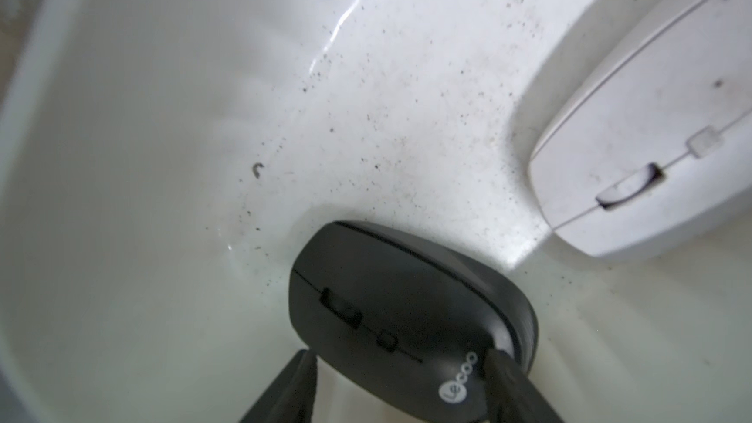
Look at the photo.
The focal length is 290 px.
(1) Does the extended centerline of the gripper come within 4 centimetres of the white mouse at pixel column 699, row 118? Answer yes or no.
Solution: No.
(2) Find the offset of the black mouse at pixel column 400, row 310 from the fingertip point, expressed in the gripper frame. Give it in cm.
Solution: Left 0.1 centimetres, up 0.2 centimetres and forward 1.9 centimetres.
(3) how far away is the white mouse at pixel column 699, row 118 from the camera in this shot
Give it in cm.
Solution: 7.9 centimetres.
